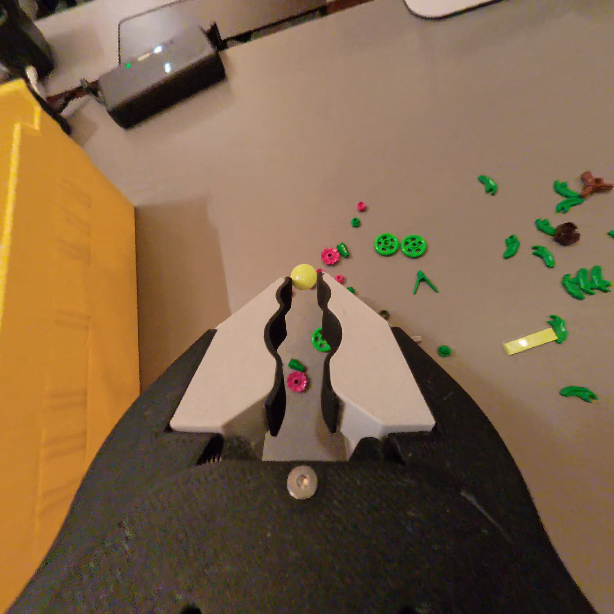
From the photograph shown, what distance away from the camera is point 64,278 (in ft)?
0.514

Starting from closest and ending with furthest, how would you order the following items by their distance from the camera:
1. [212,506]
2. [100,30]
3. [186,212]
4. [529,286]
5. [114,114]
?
[212,506]
[529,286]
[186,212]
[114,114]
[100,30]

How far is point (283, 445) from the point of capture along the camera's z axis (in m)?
0.181

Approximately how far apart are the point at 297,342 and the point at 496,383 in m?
0.138

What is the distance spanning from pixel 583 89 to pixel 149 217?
1.307 ft

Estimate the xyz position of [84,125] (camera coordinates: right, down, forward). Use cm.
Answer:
(-25.4, -20.7, 29.4)

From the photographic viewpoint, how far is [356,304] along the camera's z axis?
0.361ft

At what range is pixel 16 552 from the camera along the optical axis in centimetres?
10.7

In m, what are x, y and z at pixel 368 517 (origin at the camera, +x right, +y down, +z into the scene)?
(0.011, 0.037, 0.045)

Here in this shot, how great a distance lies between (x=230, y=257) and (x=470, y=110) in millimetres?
249

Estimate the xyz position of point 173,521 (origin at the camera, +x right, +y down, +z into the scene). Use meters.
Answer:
(-0.023, 0.037, 0.045)

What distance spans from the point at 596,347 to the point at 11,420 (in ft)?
1.073

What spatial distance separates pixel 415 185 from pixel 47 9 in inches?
93.93

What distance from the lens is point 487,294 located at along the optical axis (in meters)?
0.188

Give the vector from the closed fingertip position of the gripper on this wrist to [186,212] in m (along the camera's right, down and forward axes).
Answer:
(-0.114, -0.075, 0.091)

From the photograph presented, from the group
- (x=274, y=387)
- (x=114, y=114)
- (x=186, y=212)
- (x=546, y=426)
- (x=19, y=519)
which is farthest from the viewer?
(x=114, y=114)

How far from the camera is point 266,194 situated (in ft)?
0.776

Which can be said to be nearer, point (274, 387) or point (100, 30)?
point (274, 387)

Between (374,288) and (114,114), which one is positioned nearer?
(374,288)

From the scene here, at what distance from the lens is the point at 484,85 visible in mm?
233

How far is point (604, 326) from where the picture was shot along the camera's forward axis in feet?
0.564

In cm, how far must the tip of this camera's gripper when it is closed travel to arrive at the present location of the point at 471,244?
13.9

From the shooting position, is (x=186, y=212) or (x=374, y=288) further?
(x=186, y=212)

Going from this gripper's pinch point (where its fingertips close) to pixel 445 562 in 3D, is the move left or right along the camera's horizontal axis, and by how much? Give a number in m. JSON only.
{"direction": "right", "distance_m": 0.022}

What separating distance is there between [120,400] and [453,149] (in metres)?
0.329

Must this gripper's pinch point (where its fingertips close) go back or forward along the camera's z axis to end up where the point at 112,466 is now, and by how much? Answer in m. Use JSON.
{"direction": "back", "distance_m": 0.097}

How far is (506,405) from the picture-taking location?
169 mm
